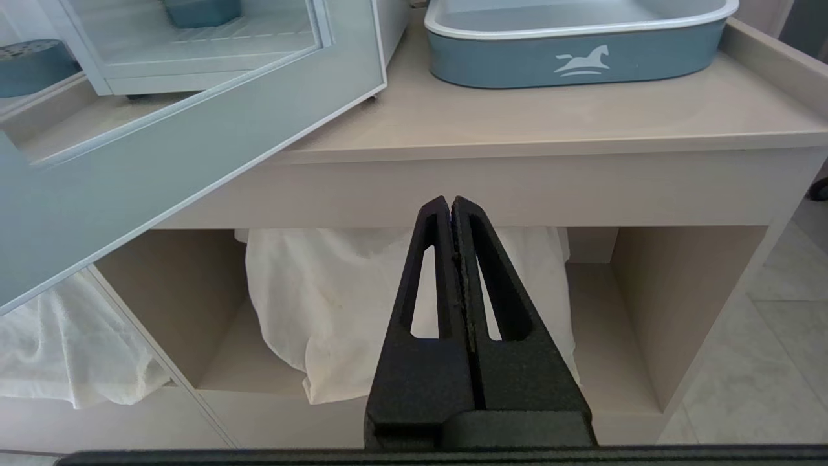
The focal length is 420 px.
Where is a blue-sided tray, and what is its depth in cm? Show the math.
Position in the image: (575, 38)
Opposite edges: (429, 44), (718, 44)
Span in the image = 718 - 429 = 289 px
Real span ~ 31.1 cm
Distance from the camera = focal length * real span / span in the image = 420 * 31.1 / 289 = 45.2 cm
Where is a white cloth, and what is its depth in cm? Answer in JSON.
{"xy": [363, 311], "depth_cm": 68.1}
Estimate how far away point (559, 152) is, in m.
0.375
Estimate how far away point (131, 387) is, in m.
0.787
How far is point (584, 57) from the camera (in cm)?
43.7
